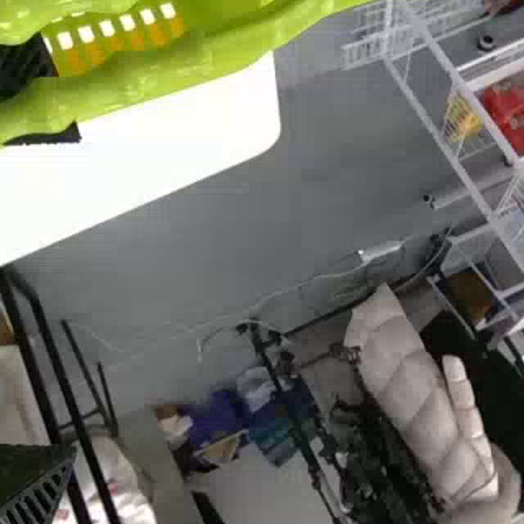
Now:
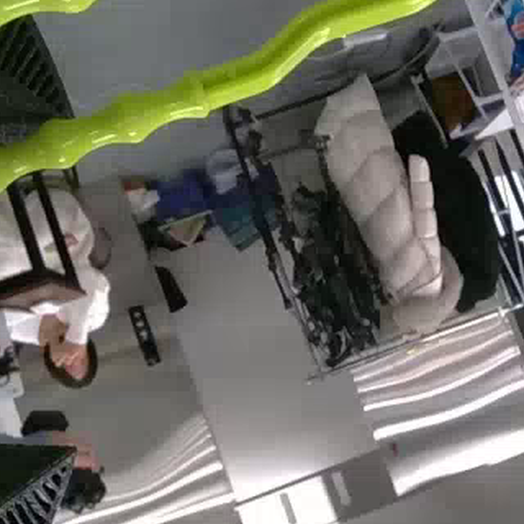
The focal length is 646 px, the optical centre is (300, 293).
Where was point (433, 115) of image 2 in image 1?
[455, 312]
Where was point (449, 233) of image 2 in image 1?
[496, 430]
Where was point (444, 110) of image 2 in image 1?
[466, 305]
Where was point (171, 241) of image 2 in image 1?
[206, 465]
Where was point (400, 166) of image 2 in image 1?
[434, 367]
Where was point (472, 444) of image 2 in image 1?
out of view
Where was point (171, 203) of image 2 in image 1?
[204, 426]
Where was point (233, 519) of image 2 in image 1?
out of view
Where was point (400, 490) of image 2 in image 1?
out of view
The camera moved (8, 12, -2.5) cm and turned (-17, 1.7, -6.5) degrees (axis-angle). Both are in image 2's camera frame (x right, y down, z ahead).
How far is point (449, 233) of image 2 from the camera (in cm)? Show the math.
Match in image 1: (496, 430)
Lens distortion: small
Without the rotation = (496, 430) rotated by (17, -1.7, 6.5) degrees = (466, 256)
Disparity in y = 256 - 233 = 23 px
Pixels from centre = 256 - 293 = -37 px
Depth = (focal length * move down - pixels from centre * move ahead) / disparity = (646 * 12 - (-37) * (-2.5)) / 23 = (7752 - 92.5) / 23 = 7659.5 / 23 = 333.0 cm
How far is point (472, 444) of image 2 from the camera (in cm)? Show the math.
Match in image 1: out of view, so can't triangulate
Depth ~ 383.5 cm
